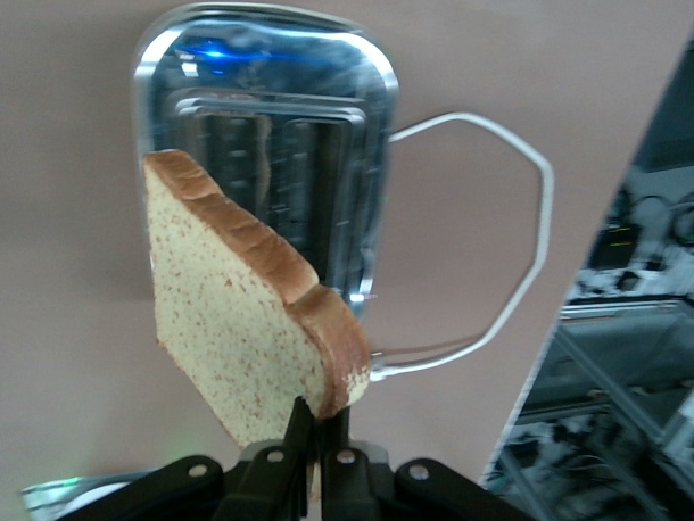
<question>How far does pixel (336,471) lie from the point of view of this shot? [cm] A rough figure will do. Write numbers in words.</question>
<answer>eleven centimetres</answer>
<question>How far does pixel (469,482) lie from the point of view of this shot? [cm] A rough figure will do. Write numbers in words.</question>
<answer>ten centimetres</answer>
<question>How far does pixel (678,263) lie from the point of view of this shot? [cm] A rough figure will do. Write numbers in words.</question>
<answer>one hundred eighty centimetres</answer>
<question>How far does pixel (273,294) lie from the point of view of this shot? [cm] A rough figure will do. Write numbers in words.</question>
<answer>fourteen centimetres</answer>
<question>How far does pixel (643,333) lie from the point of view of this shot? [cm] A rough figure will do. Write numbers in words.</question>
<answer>two hundred ten centimetres</answer>
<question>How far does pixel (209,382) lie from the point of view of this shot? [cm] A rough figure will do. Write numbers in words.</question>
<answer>nineteen centimetres</answer>
